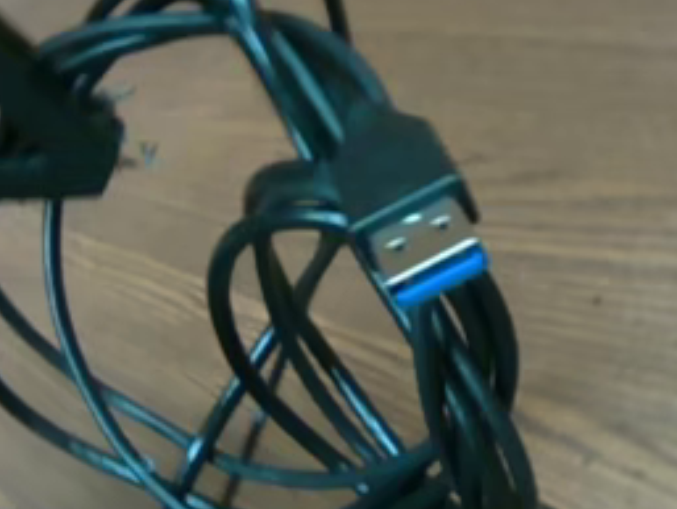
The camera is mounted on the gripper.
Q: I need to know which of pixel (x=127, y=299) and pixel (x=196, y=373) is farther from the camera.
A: pixel (x=127, y=299)
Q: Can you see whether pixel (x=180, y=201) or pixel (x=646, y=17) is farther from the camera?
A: pixel (x=180, y=201)
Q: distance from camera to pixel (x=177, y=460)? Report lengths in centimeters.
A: about 44.4 cm
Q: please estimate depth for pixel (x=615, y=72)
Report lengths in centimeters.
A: about 45.7 cm
